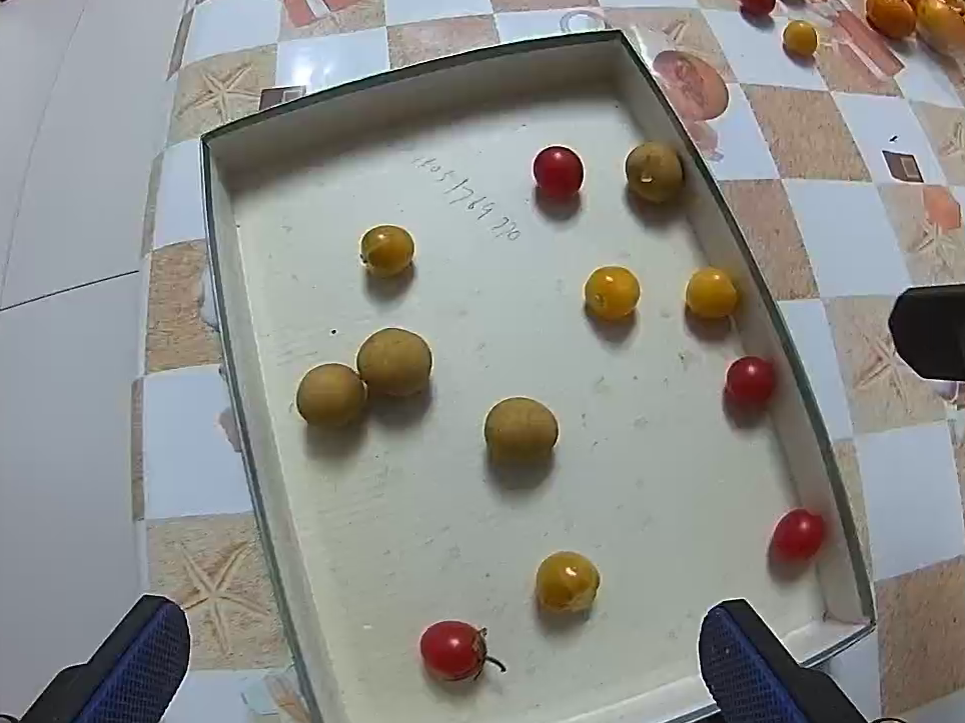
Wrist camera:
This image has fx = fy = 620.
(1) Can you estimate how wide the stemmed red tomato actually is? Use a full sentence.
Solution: A gripper closing on the stemmed red tomato needs an opening of about 2.4 cm.
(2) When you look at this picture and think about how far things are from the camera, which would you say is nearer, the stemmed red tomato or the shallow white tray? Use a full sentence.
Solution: Between the stemmed red tomato and the shallow white tray, the one closer to the camera is the stemmed red tomato.
